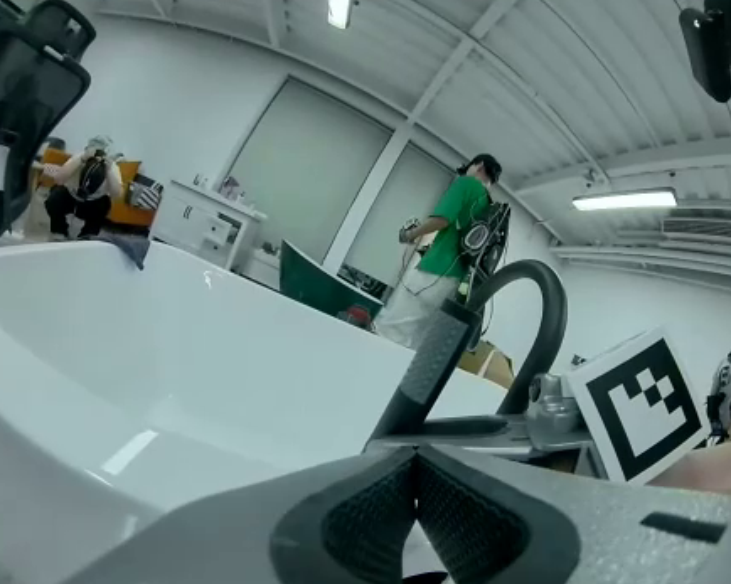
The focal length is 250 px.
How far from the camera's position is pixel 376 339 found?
0.875 m

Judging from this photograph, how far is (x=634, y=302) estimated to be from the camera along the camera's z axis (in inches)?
86.12

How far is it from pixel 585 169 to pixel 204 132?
4.285m

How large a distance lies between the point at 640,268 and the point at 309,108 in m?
4.751

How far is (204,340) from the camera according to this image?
703 millimetres

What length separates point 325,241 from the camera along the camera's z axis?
127.39 inches

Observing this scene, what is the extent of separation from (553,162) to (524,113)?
736mm

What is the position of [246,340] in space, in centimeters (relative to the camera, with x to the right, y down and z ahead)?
(-36.0, 14.0, 74.2)

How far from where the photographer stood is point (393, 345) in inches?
35.27

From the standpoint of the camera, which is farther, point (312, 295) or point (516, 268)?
point (312, 295)

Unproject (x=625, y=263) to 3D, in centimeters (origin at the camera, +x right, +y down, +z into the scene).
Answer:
(349.6, -51.5, 240.4)

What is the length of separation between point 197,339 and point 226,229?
6.267ft

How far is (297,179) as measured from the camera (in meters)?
3.067

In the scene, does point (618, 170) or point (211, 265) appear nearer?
point (211, 265)

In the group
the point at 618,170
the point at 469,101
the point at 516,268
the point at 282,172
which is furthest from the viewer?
the point at 282,172

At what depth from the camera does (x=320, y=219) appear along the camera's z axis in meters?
3.183

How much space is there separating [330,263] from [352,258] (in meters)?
0.309

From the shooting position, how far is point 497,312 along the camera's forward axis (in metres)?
3.561

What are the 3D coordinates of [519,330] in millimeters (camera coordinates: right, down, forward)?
(2511, 603, 3640)

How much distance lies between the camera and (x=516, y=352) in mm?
3682

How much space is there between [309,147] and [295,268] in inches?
65.92

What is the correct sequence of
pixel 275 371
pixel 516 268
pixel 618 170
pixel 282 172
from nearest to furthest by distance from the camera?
pixel 516 268 → pixel 275 371 → pixel 618 170 → pixel 282 172

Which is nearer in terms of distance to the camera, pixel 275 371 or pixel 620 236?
pixel 275 371
